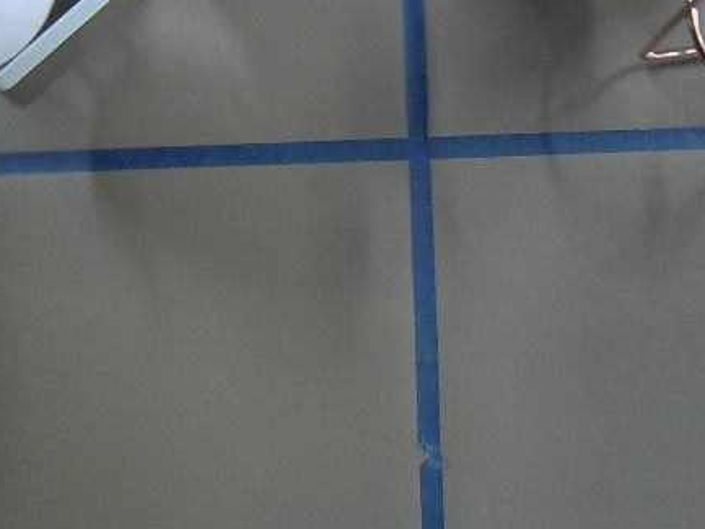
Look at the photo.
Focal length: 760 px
I want to know how far the point at x=269, y=179 is from the camera. Tell me briefly. The depth of the point at x=269, y=179 is 33.6 cm.
Quick one: depth of the point at x=280, y=20? Use a full sentence. The point at x=280, y=20 has a depth from the camera of 33.6 cm.
i need the depth for the point at x=140, y=113
Use a full sentence. From where the picture was taken, the point at x=140, y=113 is about 34.0 cm away.
From where the camera stands, is the point at x=77, y=401 or the point at x=35, y=25 closer? Use a full sentence. Out of the point at x=77, y=401 and the point at x=35, y=25, closest to the camera is the point at x=35, y=25.
Find the distance between the point at x=489, y=326 and the camera. Use a full sentence. Relative to the camera, the point at x=489, y=326 sits at a depth of 33.0 cm.
the depth at the point at x=477, y=292? Use a full sentence. The camera's distance to the point at x=477, y=292 comes out to 33.0 cm.
What's the distance between the point at x=280, y=20 and the point at x=269, y=179? Use a full sentence. The vector from the point at x=280, y=20 to the point at x=269, y=179 has a length of 7.1 cm.
